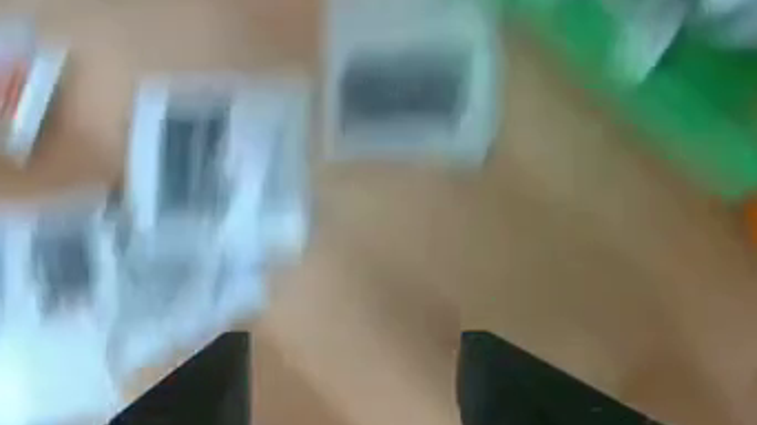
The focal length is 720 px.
Only counting the approach direction, the green basket near (729, 116) is forward of the fingertip plane by 87 mm.
Aligning the fingers with the green basket near (729, 116), as seen in the wrist camera, takes a vertical move of 20 mm up.
The horizontal offset in the image from the tool tip to the green basket near (729, 116) is 100 mm to the right.
